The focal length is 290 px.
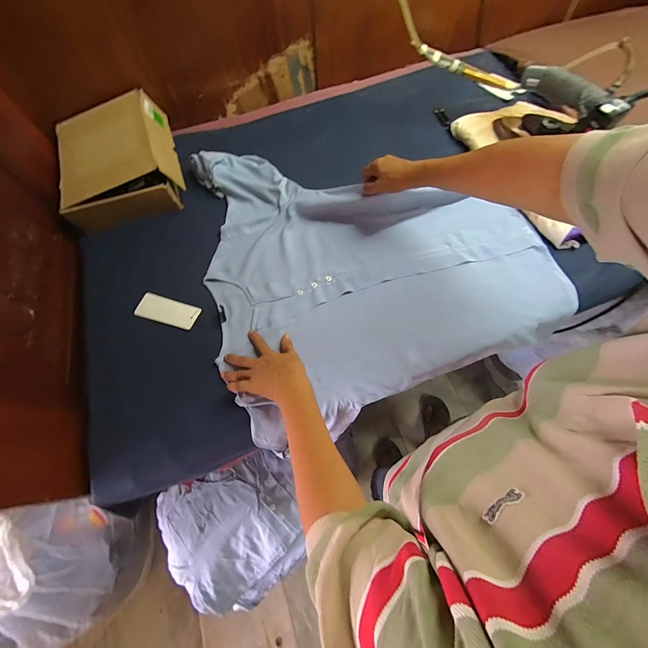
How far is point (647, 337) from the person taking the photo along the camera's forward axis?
0.721ft

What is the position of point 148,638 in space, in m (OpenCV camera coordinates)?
(-0.649, 1.162, 1.064)

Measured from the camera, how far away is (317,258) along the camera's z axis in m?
0.574

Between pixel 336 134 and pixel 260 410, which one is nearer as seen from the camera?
pixel 260 410

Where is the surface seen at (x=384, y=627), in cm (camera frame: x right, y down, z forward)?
(3.7, 18.6, 17.6)

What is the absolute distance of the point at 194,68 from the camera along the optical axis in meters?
0.685

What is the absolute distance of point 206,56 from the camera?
0.679 meters

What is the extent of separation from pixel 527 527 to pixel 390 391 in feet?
0.987

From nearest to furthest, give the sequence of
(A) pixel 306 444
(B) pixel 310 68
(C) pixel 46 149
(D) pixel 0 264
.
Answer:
(A) pixel 306 444, (D) pixel 0 264, (C) pixel 46 149, (B) pixel 310 68

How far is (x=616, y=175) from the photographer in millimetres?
246

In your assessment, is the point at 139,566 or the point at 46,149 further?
the point at 139,566

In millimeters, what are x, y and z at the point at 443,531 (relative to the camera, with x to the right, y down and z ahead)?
(87, 151, 210)

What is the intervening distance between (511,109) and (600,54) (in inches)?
6.52

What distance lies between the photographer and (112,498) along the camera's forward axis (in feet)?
1.392

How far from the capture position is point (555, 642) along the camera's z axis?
0.123 meters

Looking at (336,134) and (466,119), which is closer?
(466,119)

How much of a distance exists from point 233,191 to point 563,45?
1.139 metres

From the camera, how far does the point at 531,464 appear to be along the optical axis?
22.1 cm

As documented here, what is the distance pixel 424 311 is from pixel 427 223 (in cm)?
21.2

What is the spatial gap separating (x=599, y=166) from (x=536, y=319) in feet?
0.997

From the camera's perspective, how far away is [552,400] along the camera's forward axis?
0.260 m

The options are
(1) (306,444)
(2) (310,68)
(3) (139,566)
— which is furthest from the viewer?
(3) (139,566)

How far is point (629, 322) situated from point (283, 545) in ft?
3.066
